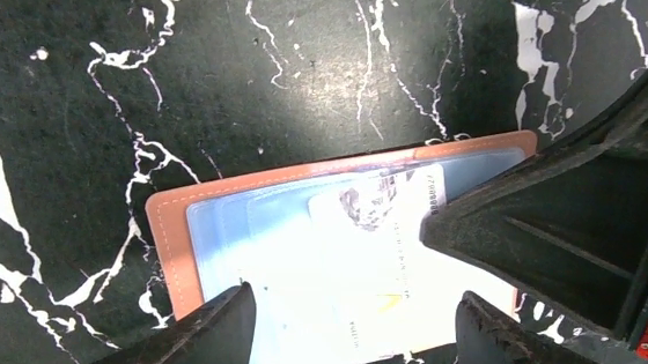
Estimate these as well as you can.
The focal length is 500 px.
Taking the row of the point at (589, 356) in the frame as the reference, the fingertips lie above it.
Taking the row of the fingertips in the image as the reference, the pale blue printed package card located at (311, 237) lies above it.
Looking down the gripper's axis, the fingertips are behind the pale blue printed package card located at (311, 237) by 44 mm.
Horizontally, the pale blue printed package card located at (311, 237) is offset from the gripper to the left.
